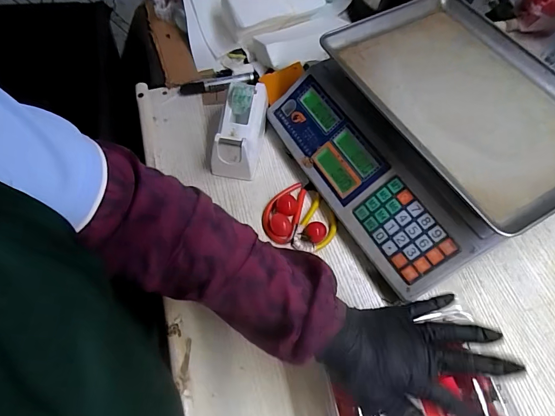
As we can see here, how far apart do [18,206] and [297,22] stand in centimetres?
59.1

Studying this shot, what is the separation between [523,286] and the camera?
0.464 meters

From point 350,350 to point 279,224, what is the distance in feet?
0.675

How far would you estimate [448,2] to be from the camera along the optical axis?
1.743ft

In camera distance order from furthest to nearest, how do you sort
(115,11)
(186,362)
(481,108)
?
1. (115,11)
2. (481,108)
3. (186,362)

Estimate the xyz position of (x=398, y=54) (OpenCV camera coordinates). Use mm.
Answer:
(159, -201, 482)

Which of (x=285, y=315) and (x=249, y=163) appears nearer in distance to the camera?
(x=285, y=315)

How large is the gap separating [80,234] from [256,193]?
0.980 ft

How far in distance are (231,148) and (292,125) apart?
4.14 inches

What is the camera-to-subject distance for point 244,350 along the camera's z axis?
416 mm

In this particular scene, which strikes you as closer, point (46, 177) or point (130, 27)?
point (46, 177)

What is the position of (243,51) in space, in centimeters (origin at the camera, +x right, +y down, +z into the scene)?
(-6.1, -28.0, 64.6)

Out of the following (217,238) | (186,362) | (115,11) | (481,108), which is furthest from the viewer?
(115,11)

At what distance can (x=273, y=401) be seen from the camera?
0.388 metres

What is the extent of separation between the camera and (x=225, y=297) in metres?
0.315

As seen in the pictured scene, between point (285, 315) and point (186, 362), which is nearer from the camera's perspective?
point (285, 315)

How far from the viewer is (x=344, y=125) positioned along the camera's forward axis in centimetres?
48.4

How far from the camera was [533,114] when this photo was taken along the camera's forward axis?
454 mm

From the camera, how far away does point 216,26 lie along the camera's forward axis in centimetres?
66.9

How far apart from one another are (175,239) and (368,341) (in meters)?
0.186

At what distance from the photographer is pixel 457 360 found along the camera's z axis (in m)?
0.319

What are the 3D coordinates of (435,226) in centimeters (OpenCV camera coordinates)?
(17.5, 2.1, 41.2)

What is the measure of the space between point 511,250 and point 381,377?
11.93 inches
